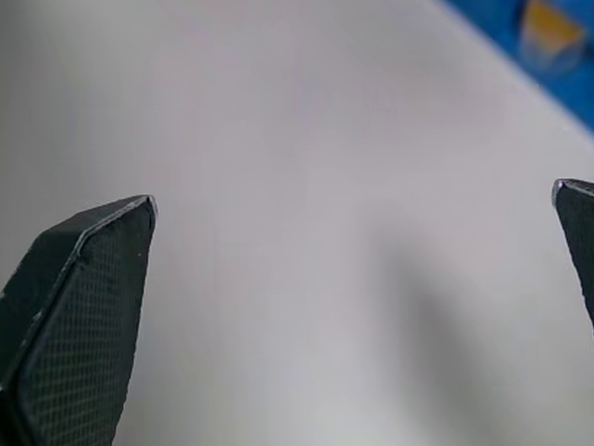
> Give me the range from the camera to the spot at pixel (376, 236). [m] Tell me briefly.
The depth of the spot at pixel (376, 236) is 0.21 m.
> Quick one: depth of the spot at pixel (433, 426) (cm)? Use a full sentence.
In camera coordinates, the spot at pixel (433, 426) has a depth of 17 cm.
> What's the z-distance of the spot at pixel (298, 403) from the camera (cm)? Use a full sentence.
The spot at pixel (298, 403) has a depth from the camera of 18 cm.
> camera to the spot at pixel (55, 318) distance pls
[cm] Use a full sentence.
From where the picture was taken, the spot at pixel (55, 318) is about 6 cm away.
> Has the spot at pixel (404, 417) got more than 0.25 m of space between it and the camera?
nope
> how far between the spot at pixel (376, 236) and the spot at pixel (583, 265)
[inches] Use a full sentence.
The spot at pixel (376, 236) and the spot at pixel (583, 265) sit about 5 in from each other.
